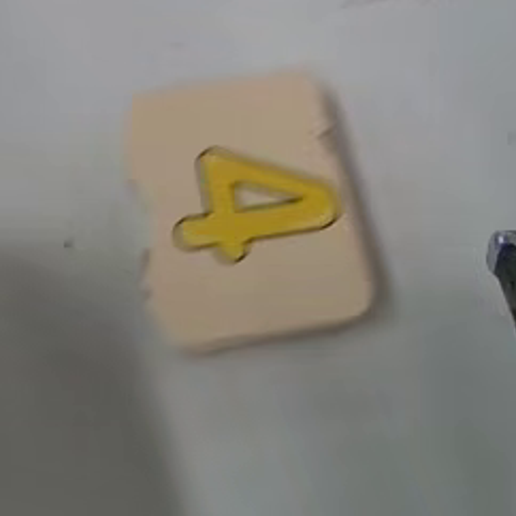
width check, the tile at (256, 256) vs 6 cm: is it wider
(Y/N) N
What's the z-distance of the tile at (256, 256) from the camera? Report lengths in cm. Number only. 10.6
